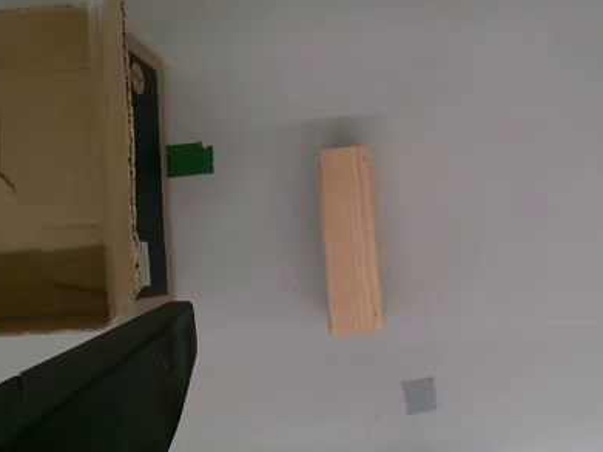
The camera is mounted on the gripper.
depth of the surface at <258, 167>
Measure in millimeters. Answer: roughly 475 millimetres
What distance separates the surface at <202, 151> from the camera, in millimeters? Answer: roughly 479 millimetres
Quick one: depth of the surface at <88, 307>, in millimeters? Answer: roughly 474 millimetres
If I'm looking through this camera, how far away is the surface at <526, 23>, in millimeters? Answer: roughly 457 millimetres
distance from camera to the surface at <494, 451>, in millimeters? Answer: roughly 437 millimetres
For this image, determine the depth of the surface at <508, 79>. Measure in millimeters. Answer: roughly 455 millimetres
